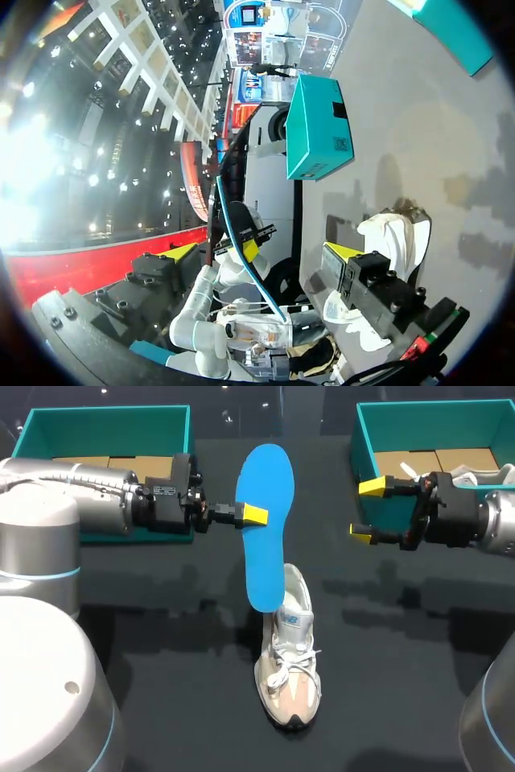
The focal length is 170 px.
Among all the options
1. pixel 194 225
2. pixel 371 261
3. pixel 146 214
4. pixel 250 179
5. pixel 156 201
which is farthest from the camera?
pixel 194 225

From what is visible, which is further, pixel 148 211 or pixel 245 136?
pixel 148 211

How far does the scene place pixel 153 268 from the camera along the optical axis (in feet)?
0.205

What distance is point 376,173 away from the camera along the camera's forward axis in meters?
0.329

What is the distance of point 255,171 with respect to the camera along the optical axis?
2.763 m

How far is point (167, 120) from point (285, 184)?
587.8 centimetres

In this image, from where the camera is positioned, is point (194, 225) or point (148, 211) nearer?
point (148, 211)

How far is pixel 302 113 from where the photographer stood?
0.721m

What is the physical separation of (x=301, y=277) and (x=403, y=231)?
2.975ft

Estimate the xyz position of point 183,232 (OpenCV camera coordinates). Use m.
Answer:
(-3.345, 2.057, 6.673)

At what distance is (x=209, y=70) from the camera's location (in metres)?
6.600

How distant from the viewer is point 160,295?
2.15 inches

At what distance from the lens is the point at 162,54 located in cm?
420.0

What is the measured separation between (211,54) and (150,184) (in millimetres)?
6809

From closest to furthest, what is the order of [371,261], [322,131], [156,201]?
[371,261]
[322,131]
[156,201]

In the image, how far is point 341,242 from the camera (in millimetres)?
492

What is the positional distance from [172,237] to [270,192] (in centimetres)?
559.6

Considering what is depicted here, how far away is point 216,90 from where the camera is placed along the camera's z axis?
282.32 inches

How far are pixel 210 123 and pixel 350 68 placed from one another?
307.31 inches

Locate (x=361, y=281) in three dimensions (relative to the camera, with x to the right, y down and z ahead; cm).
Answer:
(4.7, 4.5, 6.1)

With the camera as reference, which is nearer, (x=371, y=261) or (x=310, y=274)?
(x=371, y=261)

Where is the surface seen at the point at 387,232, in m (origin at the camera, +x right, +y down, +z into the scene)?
(0.172, 0.065, 0.180)

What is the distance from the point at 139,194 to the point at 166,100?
3808 mm
